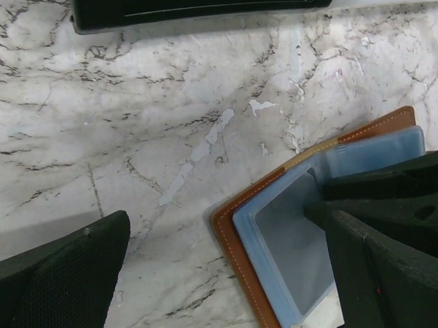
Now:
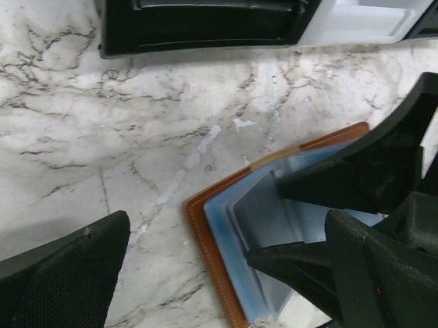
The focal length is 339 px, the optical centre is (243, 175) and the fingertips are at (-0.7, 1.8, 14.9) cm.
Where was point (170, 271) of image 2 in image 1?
[177, 278]
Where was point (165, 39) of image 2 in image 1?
[159, 6]
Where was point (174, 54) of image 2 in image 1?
[173, 24]
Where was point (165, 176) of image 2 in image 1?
[168, 172]
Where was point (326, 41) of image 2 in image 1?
[365, 1]
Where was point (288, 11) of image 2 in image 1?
out of view
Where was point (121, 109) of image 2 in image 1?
[111, 95]
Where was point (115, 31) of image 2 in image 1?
out of view
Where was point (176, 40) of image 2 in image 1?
[173, 7]
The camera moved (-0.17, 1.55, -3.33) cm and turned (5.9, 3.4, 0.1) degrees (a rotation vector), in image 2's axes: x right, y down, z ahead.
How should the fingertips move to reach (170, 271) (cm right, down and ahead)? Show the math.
Match in image 1: (177, 278)
Lens distortion: small
Without the rotation = (177, 278) rotated by (-5.9, -3.4, -0.1) degrees = (153, 319)
Shift in y = 319 - 271 = 48 px
Pixels from centre = 319 - 175 = 144 px
Depth = (focal length · move down - pixels from centre · move ahead) / shift = (339 · 1.55 - 144 · (-3.33)) / 48 = (525.45 - (-479.52)) / 48 = 1004.97 / 48 = 20.9 cm
Right of the camera = (x - centre x) · depth / focal length = (170 - 243) · 20.9 / 339 = -4.5 cm
Down from the camera = (y - centre y) · depth / focal length = (271 - 175) · 20.9 / 339 = 5.9 cm
Offset = (right, down, depth) - fingertips = (-4.5, 5.9, 20.9) - (-0.7, 1.8, 14.9) = (-3.8, 4.1, 6.0) cm
Is that point where the fingertips would close? no
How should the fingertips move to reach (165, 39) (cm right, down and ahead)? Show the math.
Match in image 1: (159, 6)
Lens distortion: small
Without the rotation = (159, 6) rotated by (-5.9, -3.4, -0.1) degrees = (141, 45)
Shift in x = 141 - 165 = -24 px
Pixels from centre = 141 - 243 = -102 px
Depth = (focal length · move right - pixels from centre · move ahead) / shift = (339 · (-0.17) - (-102) · (-3.33)) / (-24) = (-57.63 - 339.66) / (-24) = -397.29 / (-24) = 16.6 cm
Right of the camera = (x - centre x) · depth / focal length = (165 - 243) · 16.6 / 339 = -3.8 cm
Down from the camera = (y - centre y) · depth / focal length = (39 - 175) · 16.6 / 339 = -6.7 cm
Offset = (right, down, depth) - fingertips = (-3.8, -6.7, 16.6) - (-0.7, 1.8, 14.9) = (-3.1, -8.5, 1.7) cm
Is that point where the fingertips would close? no
